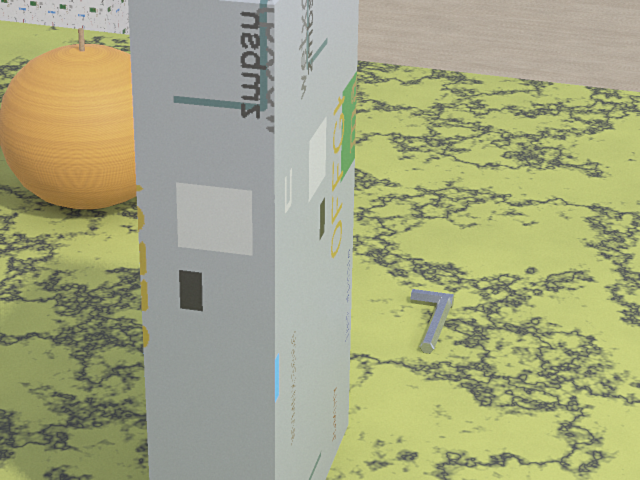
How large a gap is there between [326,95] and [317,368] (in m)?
0.087

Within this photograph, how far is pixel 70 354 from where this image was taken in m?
0.570

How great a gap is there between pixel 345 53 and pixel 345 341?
0.345 feet

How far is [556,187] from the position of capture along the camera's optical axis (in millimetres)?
719

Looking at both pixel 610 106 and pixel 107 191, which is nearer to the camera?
pixel 107 191

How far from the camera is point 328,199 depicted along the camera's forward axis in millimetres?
449

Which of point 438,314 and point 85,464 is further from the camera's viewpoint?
point 438,314

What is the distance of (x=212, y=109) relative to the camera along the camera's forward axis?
377 mm

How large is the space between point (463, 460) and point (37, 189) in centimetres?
25.5

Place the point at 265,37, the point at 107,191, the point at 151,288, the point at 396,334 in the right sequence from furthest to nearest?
1. the point at 107,191
2. the point at 396,334
3. the point at 151,288
4. the point at 265,37

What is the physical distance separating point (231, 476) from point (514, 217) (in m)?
0.297

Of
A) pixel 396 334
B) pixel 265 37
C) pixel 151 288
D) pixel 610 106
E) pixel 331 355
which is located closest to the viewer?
pixel 265 37

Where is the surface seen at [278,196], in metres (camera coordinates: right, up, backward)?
(-0.011, 0.011, -0.387)

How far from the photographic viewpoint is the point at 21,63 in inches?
34.33

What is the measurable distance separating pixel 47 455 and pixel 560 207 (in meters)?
0.293

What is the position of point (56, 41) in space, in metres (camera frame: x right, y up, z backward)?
(-0.160, 0.121, -0.909)

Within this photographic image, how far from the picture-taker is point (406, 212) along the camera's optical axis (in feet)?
2.266

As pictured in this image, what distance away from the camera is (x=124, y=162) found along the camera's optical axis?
2.150ft

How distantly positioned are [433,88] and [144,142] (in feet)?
1.553

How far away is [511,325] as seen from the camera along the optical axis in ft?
1.951

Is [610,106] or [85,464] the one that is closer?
[85,464]

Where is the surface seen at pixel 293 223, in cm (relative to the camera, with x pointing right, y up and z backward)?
(-0.7, 0.4, -40.8)

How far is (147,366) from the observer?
41.5 cm
